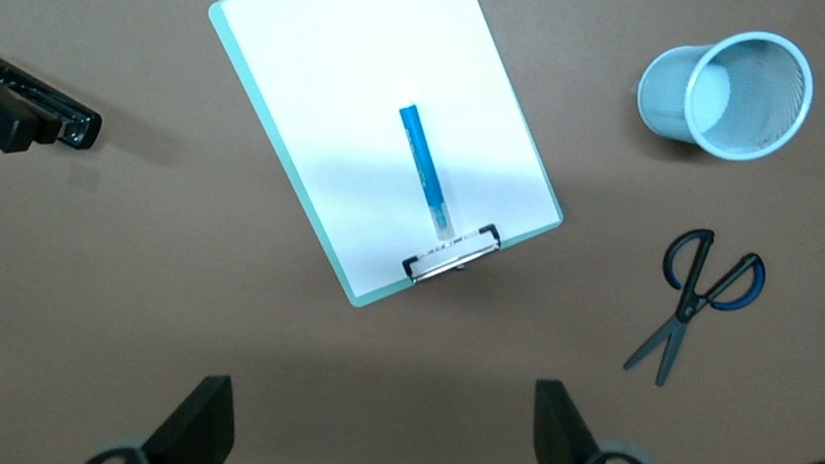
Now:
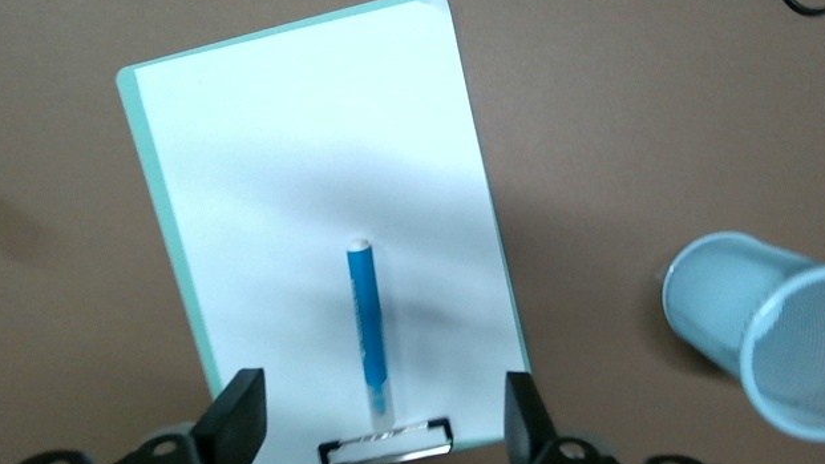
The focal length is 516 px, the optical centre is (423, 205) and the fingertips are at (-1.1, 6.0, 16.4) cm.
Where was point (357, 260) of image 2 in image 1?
[407, 114]
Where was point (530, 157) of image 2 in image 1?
[522, 16]
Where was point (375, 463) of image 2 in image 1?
[445, 267]
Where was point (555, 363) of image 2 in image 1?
[566, 170]
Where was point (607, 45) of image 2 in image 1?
out of view
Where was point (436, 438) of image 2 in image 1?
[487, 240]
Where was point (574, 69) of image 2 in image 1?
out of view
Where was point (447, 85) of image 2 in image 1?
out of view
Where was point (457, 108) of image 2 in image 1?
out of view
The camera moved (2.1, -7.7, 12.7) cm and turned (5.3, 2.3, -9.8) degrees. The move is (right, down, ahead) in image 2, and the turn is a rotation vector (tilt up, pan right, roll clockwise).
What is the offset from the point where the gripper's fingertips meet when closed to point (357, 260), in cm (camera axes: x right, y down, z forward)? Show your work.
Match in image 1: (407, 114)
Lens distortion: small
Corrected for the turn = (407, 114) rotated by (-5.3, -2.3, 9.8) degrees = (398, 159)
Shift in y = 159 - 260 = -101 px
Pixels from centre = 159 - 205 = -46 px
Depth = (focal length · move down - pixels from centre · move ahead) / shift = (516 · (-7.7) - (-46) · 12.7) / (-101) = (-3973.2 - (-584.2)) / (-101) = -3389 / (-101) = 33.6 cm
Right of the camera = (x - centre x) · depth / focal length = (357 - 423) · 33.6 / 516 = -4.3 cm
Down from the camera = (y - centre y) · depth / focal length = (260 - 205) · 33.6 / 516 = 3.6 cm
Offset = (right, down, depth) - fingertips = (-4.3, 3.6, 33.6) - (-1.1, 6.0, 16.4) = (-3.2, -2.4, 17.2) cm
Would the fingertips close on that exact spot? no
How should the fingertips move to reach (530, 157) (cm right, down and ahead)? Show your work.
Match in image 1: (522, 16)
Lens distortion: small
Corrected for the turn = (522, 16) rotated by (-5.3, -2.3, 9.8) degrees = (524, 86)
Shift in y = 86 - 157 = -71 px
Pixels from centre = 86 - 205 = -119 px
Depth = (focal length · move down - pixels from centre · move ahead) / shift = (516 · (-7.7) - (-119) · 12.7) / (-71) = (-3973.2 - (-1511.3)) / (-71) = -2461.9 / (-71) = 34.7 cm
Right of the camera = (x - centre x) · depth / focal length = (530 - 423) · 34.7 / 516 = 7.2 cm
Down from the camera = (y - centre y) · depth / focal length = (157 - 205) · 34.7 / 516 = -3.2 cm
Offset = (right, down, depth) - fingertips = (7.2, -3.2, 34.7) - (-1.1, 6.0, 16.4) = (8.3, -9.2, 18.3) cm
Would the fingertips close on that exact spot? no
